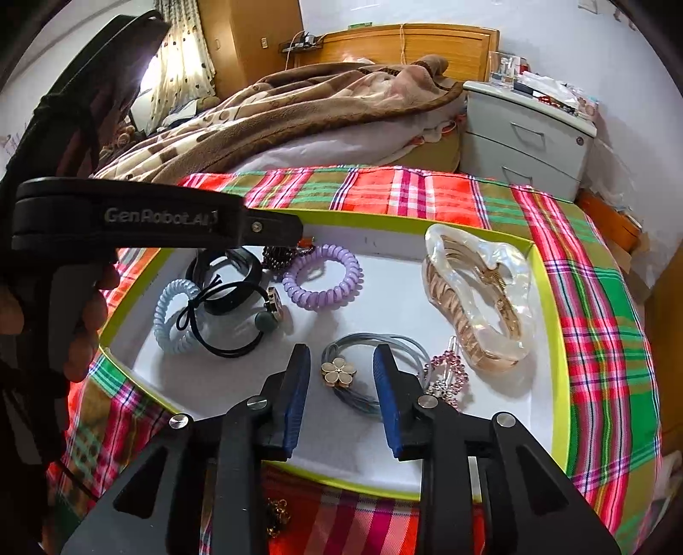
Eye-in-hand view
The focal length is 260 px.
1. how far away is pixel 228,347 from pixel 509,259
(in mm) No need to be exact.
172 millimetres.
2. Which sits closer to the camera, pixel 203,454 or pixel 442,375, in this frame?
Pixel 203,454.
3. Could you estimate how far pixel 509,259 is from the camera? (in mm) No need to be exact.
120 millimetres.
